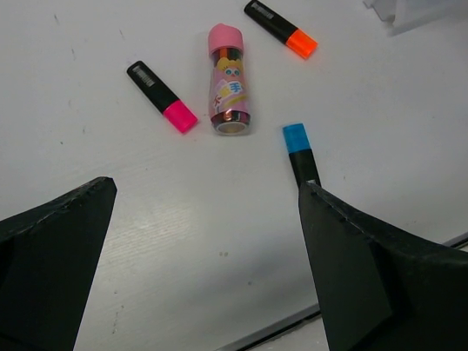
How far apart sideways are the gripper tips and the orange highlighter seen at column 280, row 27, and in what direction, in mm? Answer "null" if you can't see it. 82 to the right
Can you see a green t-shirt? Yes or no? no
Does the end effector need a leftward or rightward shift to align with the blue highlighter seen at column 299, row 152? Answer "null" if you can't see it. right
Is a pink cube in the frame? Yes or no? no
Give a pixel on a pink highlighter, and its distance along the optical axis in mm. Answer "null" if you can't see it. column 162, row 96, 396 mm
